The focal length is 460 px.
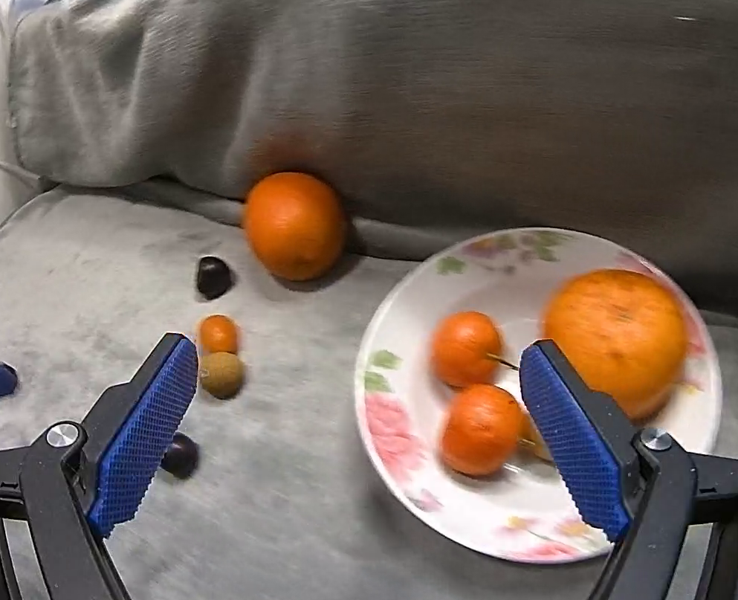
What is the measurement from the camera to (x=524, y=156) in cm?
20.7

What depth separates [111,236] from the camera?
35.8cm

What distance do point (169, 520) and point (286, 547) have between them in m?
0.066

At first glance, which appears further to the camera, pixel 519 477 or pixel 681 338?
pixel 519 477

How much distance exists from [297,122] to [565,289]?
16.6 cm

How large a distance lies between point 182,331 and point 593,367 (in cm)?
24.3

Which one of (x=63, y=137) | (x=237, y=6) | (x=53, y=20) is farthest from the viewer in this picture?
(x=63, y=137)

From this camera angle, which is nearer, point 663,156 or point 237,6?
point 663,156

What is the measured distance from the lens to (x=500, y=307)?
0.814 ft

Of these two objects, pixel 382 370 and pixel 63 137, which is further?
pixel 63 137

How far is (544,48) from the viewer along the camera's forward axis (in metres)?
0.159

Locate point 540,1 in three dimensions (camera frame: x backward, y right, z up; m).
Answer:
(-0.144, 0.070, 0.115)

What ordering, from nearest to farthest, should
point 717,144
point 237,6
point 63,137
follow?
point 717,144
point 237,6
point 63,137

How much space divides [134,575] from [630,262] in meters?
0.315

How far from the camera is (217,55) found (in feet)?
0.748

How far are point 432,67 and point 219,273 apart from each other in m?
0.188

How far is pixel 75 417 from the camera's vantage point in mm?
251

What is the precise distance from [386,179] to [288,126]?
2.53 inches

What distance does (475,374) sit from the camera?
0.212 metres

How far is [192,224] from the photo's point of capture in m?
0.348

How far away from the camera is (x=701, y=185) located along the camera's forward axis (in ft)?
0.569

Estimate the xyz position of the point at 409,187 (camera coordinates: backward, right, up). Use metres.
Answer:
(-0.255, 0.023, 0.064)

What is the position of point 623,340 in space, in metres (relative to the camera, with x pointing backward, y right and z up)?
(-0.169, 0.105, -0.021)
